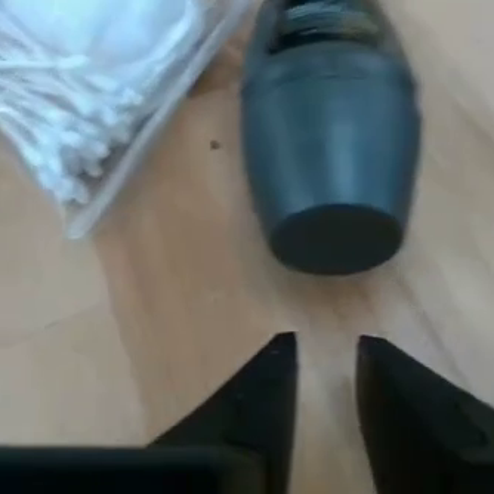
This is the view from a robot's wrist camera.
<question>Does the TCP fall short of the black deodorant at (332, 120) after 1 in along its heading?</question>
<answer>nope</answer>
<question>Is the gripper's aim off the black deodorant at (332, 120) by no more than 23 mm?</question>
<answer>nope</answer>
